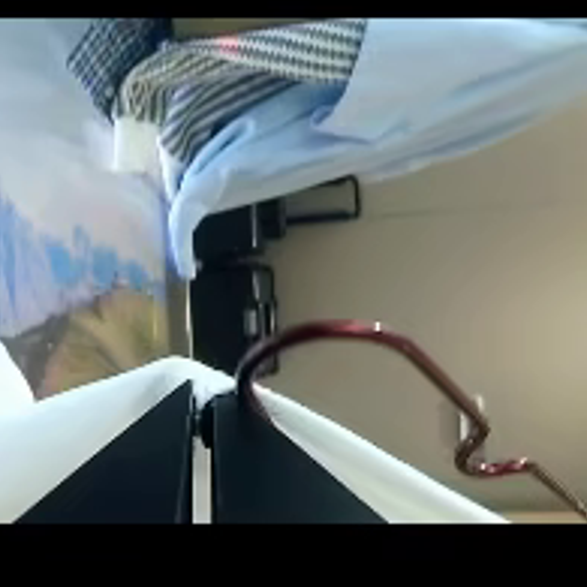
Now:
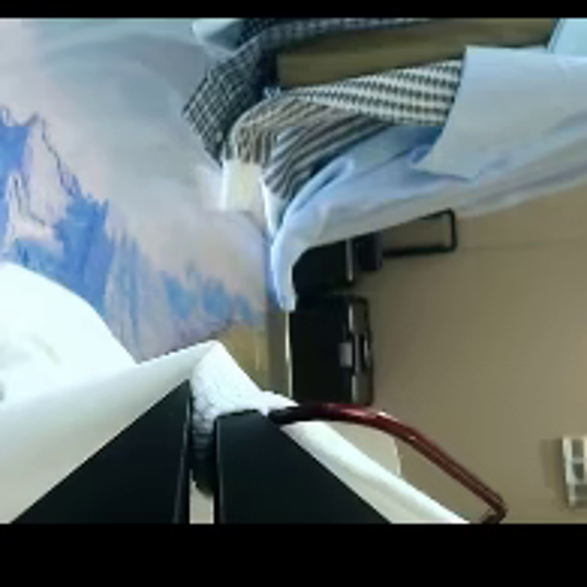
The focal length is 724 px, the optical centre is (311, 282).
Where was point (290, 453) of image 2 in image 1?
on the gripper
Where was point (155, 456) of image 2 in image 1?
on the gripper
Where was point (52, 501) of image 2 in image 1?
on the gripper
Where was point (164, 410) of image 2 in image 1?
on the gripper
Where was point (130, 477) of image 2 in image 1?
on the gripper
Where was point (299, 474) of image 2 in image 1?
on the gripper
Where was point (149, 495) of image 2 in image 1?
on the gripper
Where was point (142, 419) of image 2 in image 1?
on the gripper
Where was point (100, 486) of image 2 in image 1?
on the gripper
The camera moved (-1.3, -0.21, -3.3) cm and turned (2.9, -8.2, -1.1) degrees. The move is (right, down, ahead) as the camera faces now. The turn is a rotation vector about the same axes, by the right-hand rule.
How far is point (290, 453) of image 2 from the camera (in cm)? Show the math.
Same point in image 1: it moves with the camera, so can't triangulate
Depth ≈ 12.0 cm
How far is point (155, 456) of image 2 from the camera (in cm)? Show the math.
Same point in image 1: it moves with the camera, so can't triangulate
Depth ≈ 12.0 cm
